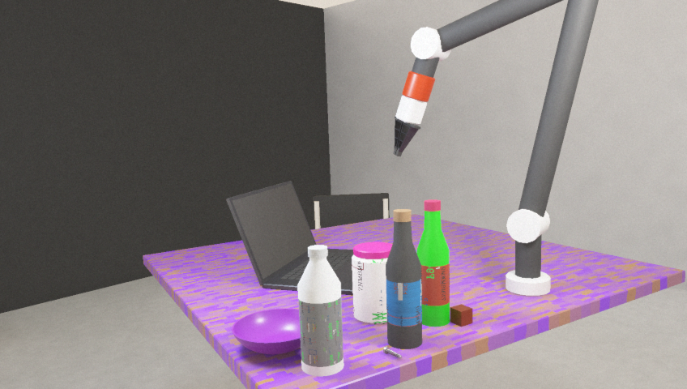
- the cube at column 461, row 315 distance from lens: 37.0 in
- line length the jar at column 370, row 282 to the cube at column 461, row 315: 6.9 in
- 3D distance between pixel column 212, row 280 and the bottle at column 403, row 286: 24.4 in
- the bottle at column 403, row 286 depth value: 33.2 in
